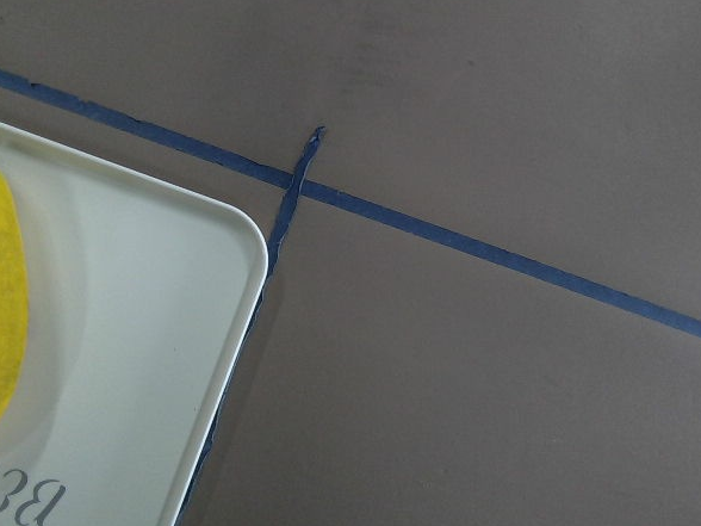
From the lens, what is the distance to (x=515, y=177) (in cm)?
35.1

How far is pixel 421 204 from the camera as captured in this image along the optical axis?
1.132 feet

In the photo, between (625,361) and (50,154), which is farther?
(625,361)

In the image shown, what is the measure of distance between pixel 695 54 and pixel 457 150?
17.6cm

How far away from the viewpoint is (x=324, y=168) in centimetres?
34.2

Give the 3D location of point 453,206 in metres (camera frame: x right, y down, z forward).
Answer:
(0.064, -0.035, 0.346)

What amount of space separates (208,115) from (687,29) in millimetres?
318

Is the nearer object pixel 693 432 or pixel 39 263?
pixel 39 263

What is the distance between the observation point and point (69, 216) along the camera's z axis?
327 mm

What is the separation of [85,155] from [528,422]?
1.015 feet

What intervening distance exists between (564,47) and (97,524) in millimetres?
407

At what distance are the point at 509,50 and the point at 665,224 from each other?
0.495ft

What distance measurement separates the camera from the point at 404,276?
1.120 feet

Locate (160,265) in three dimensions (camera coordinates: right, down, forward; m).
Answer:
(-0.112, 0.001, 0.328)

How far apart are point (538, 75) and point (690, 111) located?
0.346 feet

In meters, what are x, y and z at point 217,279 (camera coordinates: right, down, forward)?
(-0.079, 0.010, 0.329)

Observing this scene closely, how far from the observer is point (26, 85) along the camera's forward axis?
1.087 ft

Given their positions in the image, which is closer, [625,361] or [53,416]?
[53,416]

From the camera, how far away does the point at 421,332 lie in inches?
13.39

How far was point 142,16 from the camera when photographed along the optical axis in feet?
1.113

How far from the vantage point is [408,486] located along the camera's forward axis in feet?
1.094
